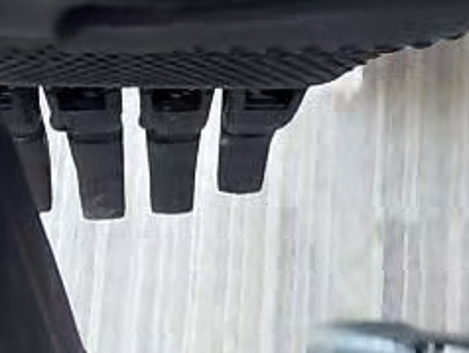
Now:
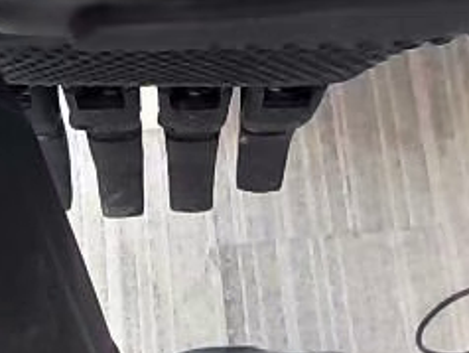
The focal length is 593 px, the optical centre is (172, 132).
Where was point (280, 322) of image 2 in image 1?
[441, 308]
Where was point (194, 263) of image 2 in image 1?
[355, 233]
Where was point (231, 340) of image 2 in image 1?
[385, 316]
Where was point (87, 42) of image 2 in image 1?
on the gripper
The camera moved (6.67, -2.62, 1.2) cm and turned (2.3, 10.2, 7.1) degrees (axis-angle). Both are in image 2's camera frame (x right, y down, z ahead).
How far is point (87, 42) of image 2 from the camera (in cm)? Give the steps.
Same point in image 1: it moves with the camera, so can't triangulate
Depth ≈ 6.8 cm
